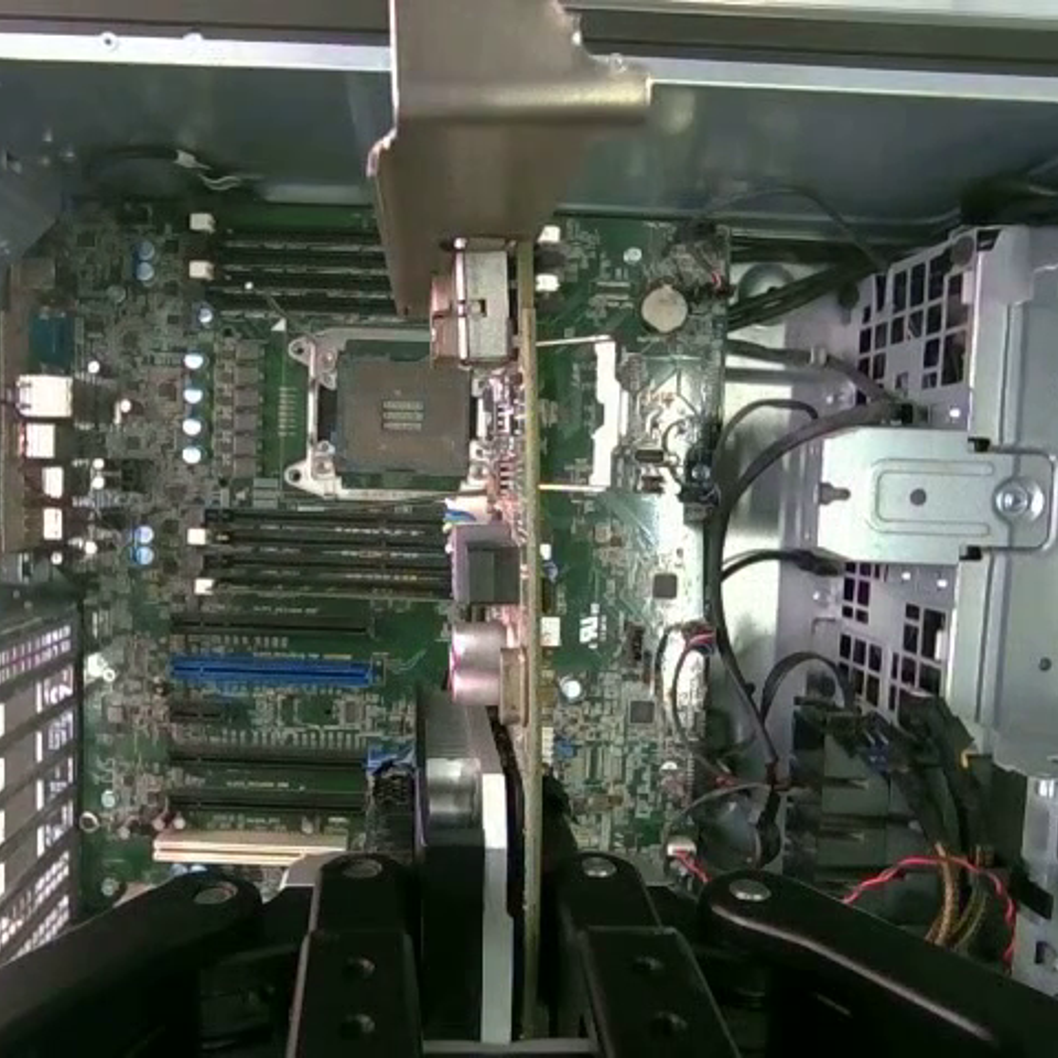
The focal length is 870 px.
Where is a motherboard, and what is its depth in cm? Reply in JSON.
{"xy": [270, 450], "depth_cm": 38.6}
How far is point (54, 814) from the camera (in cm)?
37.1
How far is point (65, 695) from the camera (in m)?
0.378
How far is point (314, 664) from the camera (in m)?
0.390
